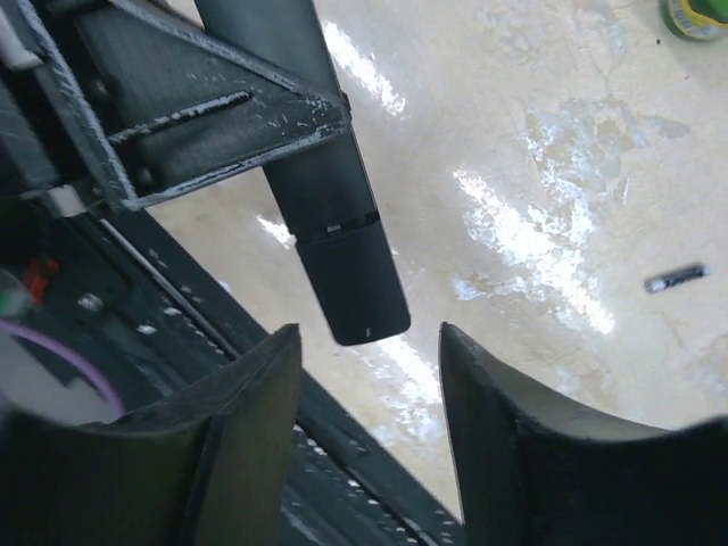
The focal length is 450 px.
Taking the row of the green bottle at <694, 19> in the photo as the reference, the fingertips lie below it.
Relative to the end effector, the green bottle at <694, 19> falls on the right.
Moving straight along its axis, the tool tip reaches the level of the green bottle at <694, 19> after 9 in.
